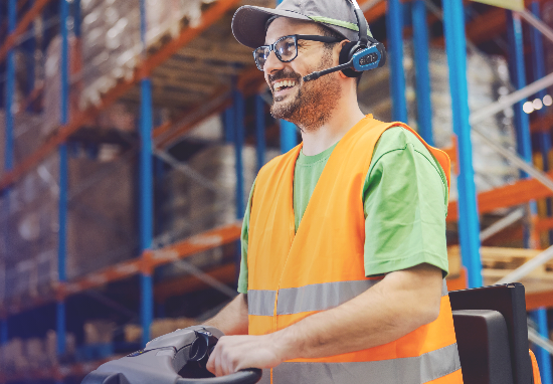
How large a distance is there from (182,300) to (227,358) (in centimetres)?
841

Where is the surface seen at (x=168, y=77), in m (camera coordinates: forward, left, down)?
(8.00, 1.19, -1.25)

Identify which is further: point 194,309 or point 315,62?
point 194,309

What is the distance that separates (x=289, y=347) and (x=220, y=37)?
5.89 metres

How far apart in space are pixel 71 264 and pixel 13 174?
109 inches

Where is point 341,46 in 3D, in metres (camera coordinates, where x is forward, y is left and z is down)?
(1.82, -0.16, -0.36)

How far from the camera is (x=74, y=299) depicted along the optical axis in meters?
10.1

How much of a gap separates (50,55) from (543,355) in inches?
292

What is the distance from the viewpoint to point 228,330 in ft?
6.60

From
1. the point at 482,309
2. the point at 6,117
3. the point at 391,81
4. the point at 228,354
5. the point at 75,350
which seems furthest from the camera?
the point at 6,117

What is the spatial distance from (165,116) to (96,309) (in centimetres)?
316

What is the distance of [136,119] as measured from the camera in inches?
371

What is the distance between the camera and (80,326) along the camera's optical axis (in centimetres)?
1158

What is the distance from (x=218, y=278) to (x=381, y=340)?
6921mm

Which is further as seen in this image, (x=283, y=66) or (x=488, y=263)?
(x=488, y=263)

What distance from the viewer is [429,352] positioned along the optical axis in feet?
5.11

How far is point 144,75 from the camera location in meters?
7.47

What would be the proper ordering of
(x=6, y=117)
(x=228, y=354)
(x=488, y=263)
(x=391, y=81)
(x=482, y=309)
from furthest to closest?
1. (x=6, y=117)
2. (x=391, y=81)
3. (x=488, y=263)
4. (x=482, y=309)
5. (x=228, y=354)

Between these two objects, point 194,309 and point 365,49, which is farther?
point 194,309

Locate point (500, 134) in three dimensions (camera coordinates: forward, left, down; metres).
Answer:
(6.36, -1.94, -0.50)

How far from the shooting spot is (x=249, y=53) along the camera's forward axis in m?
7.38

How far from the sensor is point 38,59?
12754 millimetres

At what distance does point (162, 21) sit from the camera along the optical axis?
706 cm
